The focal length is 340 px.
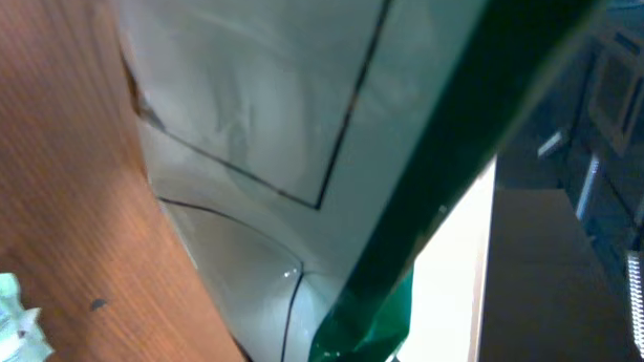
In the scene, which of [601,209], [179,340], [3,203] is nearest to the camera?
[3,203]

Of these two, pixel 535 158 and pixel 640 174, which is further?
pixel 535 158

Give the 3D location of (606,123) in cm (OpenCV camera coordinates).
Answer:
(222.5, -45.1, 265.7)

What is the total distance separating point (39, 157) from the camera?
10.94 inches

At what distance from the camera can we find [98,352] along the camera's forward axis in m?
0.327

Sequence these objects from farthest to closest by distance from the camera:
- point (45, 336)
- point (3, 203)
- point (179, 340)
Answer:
point (179, 340) > point (45, 336) > point (3, 203)

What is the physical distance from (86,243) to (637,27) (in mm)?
3304

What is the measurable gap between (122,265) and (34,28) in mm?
230

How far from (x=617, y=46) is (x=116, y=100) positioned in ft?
10.807

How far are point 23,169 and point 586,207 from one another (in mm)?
3647

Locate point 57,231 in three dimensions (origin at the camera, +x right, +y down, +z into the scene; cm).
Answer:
(-23.1, 4.4, 29.1)

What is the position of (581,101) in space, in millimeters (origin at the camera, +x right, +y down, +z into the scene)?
(2174, -668, 2846)

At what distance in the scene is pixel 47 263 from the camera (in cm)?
28.4

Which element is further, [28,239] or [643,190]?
[643,190]

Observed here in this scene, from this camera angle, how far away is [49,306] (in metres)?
0.286

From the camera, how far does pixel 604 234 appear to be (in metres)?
2.872

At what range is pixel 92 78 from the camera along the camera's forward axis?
12.65 inches

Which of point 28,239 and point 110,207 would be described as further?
point 110,207

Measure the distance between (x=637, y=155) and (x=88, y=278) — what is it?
3.424 metres

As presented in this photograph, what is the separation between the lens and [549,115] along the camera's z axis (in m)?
2.961

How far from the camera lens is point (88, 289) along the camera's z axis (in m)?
0.318

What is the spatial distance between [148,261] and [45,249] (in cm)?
11.4

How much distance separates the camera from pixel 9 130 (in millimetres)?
259
